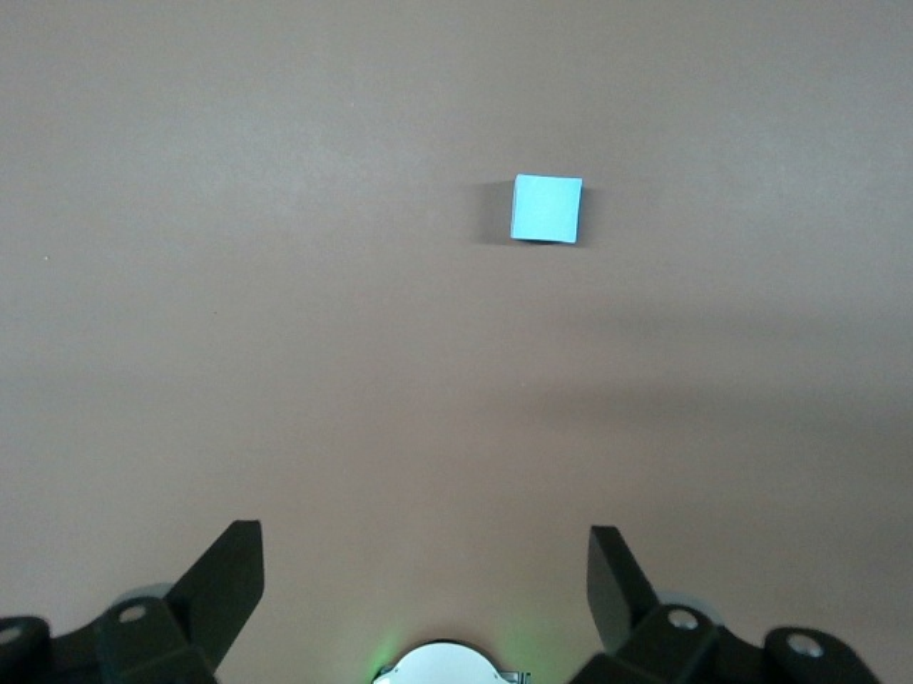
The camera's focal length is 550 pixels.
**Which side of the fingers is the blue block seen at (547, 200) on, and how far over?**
The off-center distance of the blue block seen at (547, 200) from the gripper centerline is 3.6 in right.

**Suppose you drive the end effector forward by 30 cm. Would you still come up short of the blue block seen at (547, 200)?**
Yes.

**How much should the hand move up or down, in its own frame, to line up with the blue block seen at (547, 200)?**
The TCP, moving up or down in the gripper's own frame to center on the blue block seen at (547, 200), needs to go 6.7 in up.

